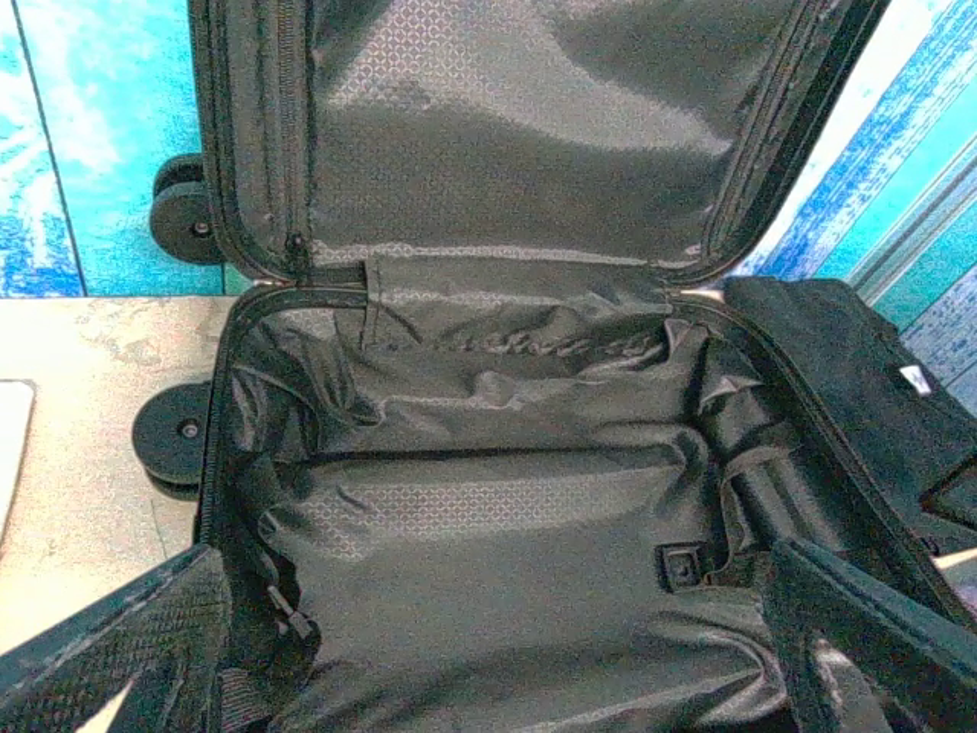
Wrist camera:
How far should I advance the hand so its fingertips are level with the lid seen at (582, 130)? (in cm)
30.2cm along the approach axis.
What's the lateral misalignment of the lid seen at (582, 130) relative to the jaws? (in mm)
51mm right, roughly.
